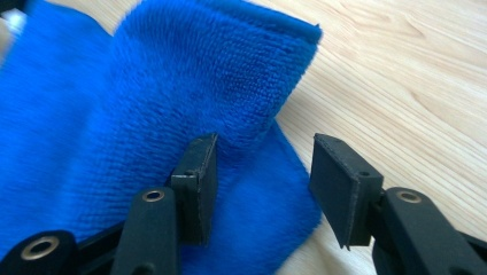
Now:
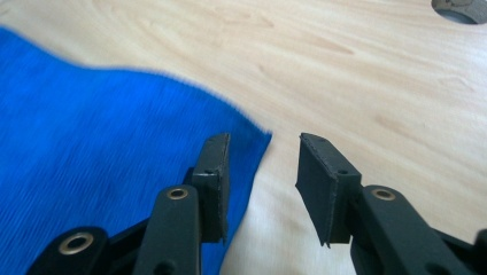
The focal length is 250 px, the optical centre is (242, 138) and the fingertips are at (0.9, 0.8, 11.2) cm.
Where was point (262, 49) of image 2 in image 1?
[413, 69]
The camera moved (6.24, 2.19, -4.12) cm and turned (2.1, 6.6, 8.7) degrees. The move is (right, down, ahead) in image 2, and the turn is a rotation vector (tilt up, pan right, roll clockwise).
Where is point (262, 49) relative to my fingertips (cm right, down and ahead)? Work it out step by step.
In image 1: (413, 69)
Lens distortion: small
Without the rotation = (413, 69) rotated by (-2.1, -6.6, -8.7) degrees = (362, 62)
Parallax in x = 362 - 262 = 100 px
Pixels from centre = 362 - 242 = 120 px
Depth = (focal length * move right - pixels from centre * move ahead) / parallax = (250 * 6.24 - 120 * (-4.12)) / 100 = (1560 - (-494.4)) / 100 = 2054.4 / 100 = 20.5 cm
Right of the camera = (x - centre x) * depth / focal length = (262 - 242) * 20.5 / 250 = 1.6 cm
Down from the camera = (y - centre y) * depth / focal length = (49 - 138) * 20.5 / 250 = -7.3 cm
Offset = (right, down, depth) - fingertips = (1.6, -7.3, 20.5) - (0.9, 0.8, 11.2) = (0.7, -8.1, 9.3) cm
Would the fingertips close on that exact spot? no
